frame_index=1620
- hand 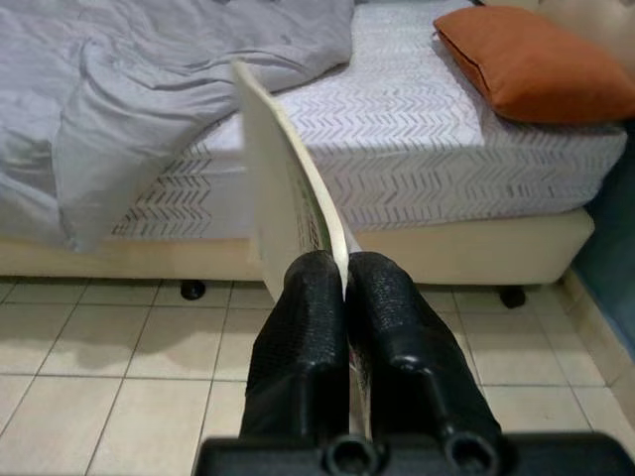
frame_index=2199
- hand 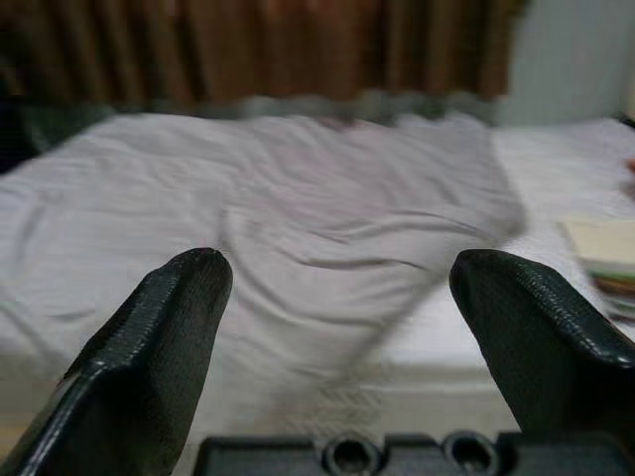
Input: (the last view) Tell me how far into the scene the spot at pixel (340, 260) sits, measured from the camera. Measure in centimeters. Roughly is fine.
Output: 59cm or so.
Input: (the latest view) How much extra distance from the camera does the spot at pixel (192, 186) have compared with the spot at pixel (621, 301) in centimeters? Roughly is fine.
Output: The gap is 38cm.
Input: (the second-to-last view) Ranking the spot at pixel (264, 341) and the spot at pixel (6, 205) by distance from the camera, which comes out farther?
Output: I'd go with the spot at pixel (6, 205).
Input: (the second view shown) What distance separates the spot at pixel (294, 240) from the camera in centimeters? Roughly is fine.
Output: Looks like 66cm.
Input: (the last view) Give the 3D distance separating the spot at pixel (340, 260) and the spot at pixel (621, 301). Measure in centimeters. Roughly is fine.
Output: roughly 38cm
